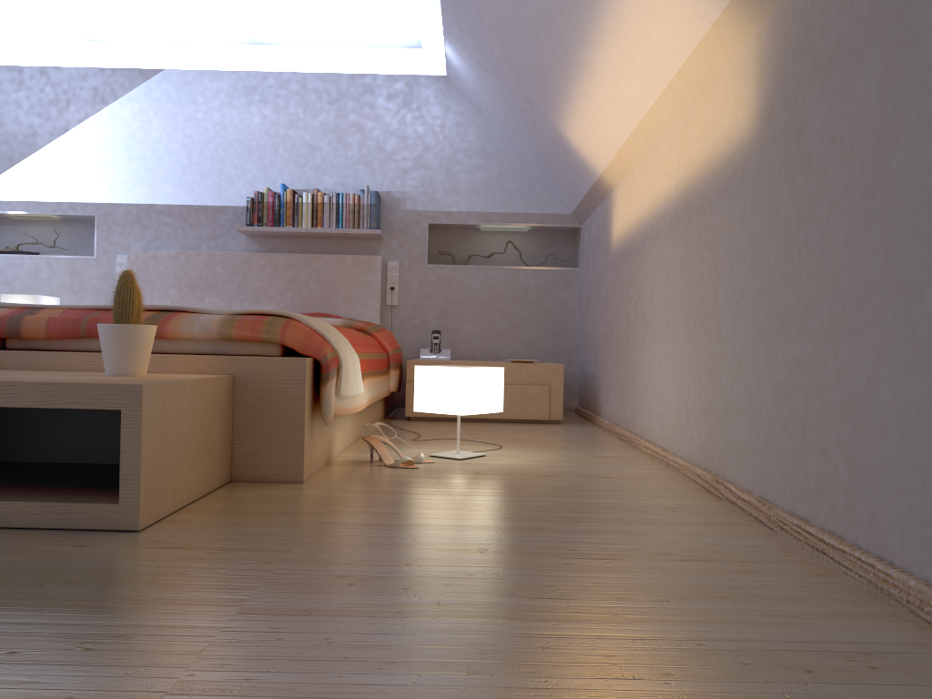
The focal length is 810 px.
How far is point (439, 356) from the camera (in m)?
5.078
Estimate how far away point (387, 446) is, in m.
2.671
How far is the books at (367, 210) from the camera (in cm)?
523.1
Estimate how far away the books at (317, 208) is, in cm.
522.8
